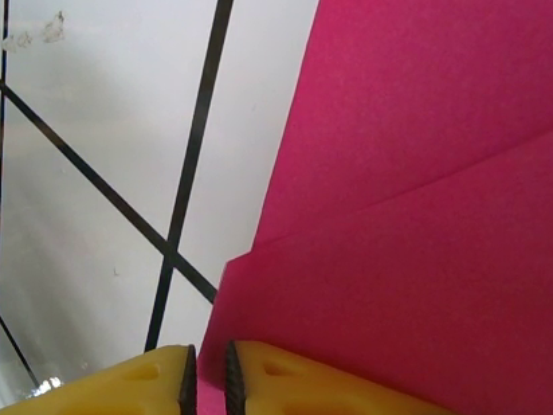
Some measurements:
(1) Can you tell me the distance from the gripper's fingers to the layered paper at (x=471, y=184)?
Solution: 5.5 cm
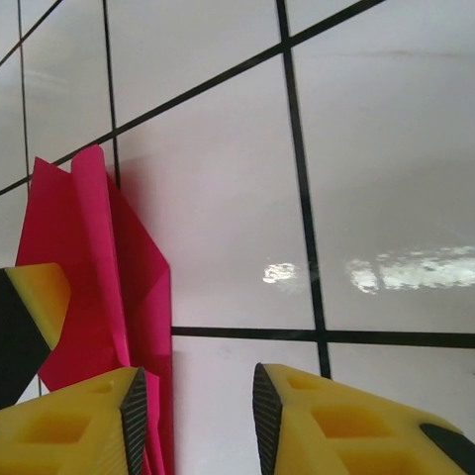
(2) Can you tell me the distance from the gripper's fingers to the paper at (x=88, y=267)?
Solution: 10.8 cm
